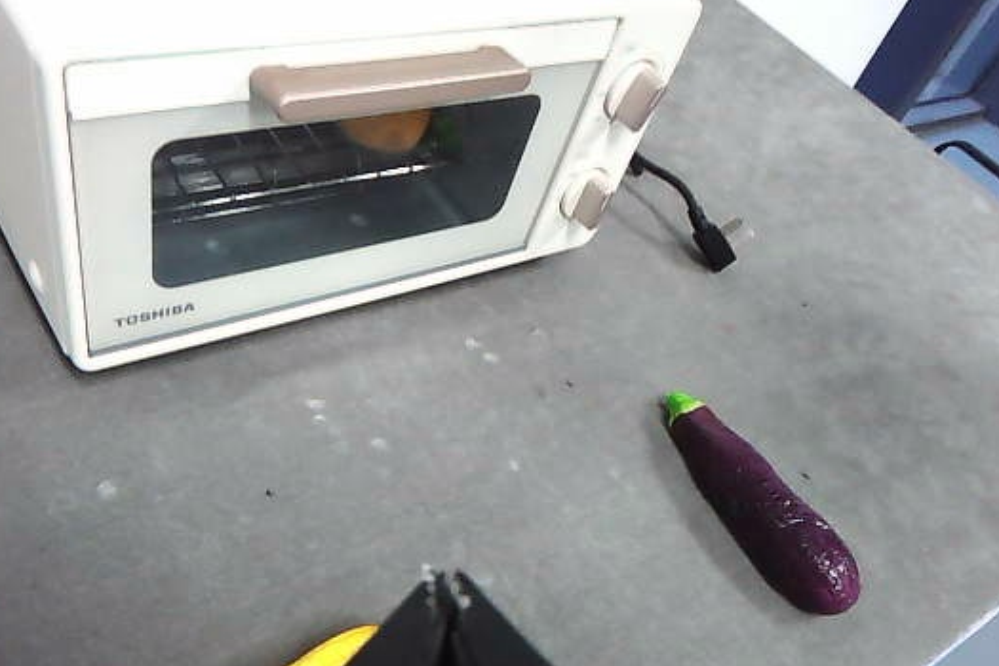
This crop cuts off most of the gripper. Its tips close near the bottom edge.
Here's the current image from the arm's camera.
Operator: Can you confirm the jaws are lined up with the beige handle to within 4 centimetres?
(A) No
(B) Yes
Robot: (A)
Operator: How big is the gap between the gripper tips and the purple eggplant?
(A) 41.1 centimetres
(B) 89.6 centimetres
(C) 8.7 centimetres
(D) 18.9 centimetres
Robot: (A)
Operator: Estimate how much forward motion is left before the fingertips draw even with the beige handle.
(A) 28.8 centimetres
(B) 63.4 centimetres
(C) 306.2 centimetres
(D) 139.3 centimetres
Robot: (A)
